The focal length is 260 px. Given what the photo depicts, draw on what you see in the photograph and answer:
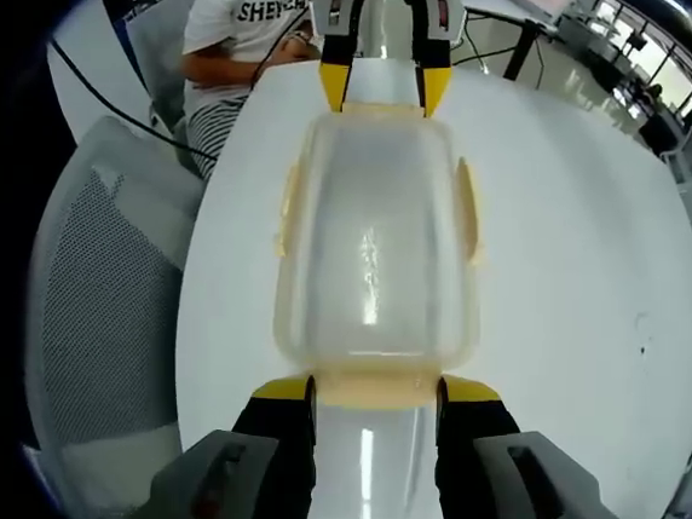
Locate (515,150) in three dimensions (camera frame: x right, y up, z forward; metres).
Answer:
(0.217, 0.146, 0.259)

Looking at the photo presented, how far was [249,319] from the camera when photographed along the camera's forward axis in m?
0.215

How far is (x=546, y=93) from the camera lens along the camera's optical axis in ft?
1.035

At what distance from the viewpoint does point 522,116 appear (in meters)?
0.284

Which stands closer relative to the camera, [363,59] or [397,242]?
[397,242]

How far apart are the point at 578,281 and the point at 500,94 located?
319 mm

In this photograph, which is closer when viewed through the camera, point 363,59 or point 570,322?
point 570,322

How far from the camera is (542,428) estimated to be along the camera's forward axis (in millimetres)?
153

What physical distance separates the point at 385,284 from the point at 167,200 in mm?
256

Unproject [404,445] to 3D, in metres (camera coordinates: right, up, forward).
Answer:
(0.045, -0.155, 0.168)

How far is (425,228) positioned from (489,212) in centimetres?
8.4

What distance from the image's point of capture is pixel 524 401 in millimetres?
167

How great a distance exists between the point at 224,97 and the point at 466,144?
58.1 centimetres

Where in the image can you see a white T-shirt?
(235, 32)

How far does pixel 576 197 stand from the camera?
0.232 meters

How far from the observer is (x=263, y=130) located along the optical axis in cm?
29.3

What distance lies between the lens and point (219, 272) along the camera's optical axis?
0.232 metres

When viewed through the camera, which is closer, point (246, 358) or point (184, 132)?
point (246, 358)
